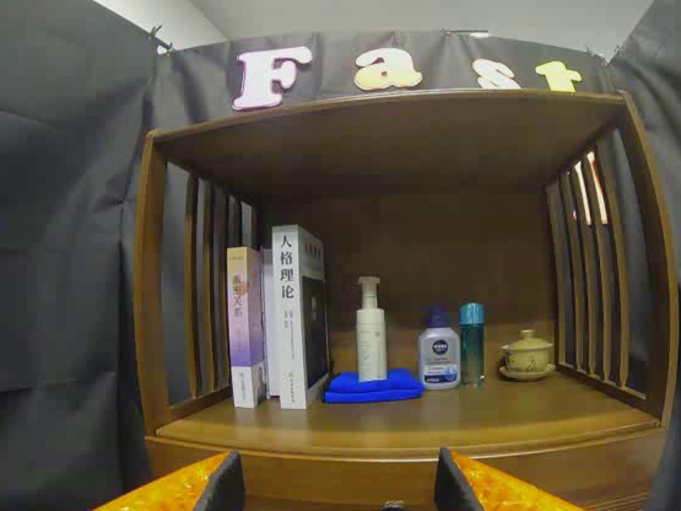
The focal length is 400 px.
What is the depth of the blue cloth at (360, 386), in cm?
53.9
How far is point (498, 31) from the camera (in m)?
1.970
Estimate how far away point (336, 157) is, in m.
0.512
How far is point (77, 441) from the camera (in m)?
0.693
